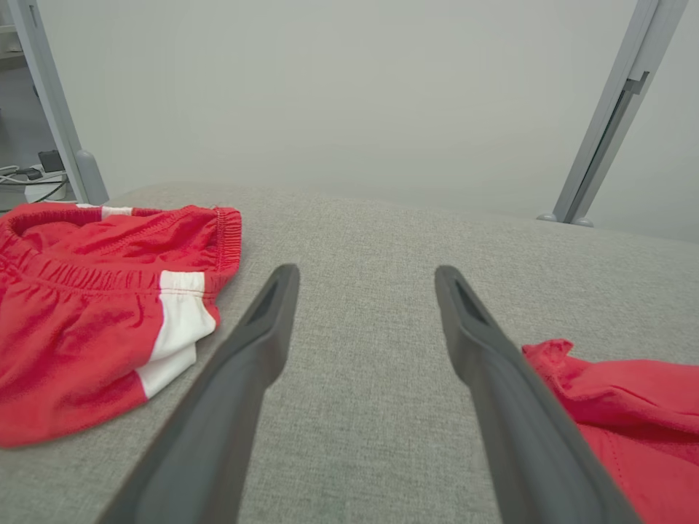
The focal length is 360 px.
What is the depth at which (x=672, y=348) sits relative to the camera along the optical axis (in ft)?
0.713

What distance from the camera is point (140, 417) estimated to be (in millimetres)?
183

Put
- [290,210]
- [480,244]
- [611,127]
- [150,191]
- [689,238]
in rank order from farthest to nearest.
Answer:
[689,238] → [611,127] → [150,191] → [290,210] → [480,244]

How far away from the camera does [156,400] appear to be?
0.189 meters

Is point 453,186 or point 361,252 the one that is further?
point 453,186

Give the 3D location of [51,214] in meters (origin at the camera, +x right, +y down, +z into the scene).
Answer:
(-0.214, -0.034, 0.264)

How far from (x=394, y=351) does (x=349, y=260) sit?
96mm

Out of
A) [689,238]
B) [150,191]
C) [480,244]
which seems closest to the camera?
[480,244]

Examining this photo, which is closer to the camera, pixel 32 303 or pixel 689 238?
pixel 32 303

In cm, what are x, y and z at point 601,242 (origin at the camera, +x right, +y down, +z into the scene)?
(25.8, -1.9, 34.1)

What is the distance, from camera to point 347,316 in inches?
9.31

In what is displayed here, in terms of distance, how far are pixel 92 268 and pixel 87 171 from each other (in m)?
0.764

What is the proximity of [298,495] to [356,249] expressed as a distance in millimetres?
188

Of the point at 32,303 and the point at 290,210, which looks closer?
the point at 32,303

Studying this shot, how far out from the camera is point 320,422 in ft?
0.590

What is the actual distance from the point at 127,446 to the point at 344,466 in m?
0.101

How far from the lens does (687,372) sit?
6.85 inches

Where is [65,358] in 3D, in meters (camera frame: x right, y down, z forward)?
(-0.142, 0.048, 0.184)

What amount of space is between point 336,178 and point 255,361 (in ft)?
2.135

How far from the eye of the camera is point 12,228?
9.37 inches

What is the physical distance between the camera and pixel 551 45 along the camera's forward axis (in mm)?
496

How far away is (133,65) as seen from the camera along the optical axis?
2.132 ft

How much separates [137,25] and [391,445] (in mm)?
761
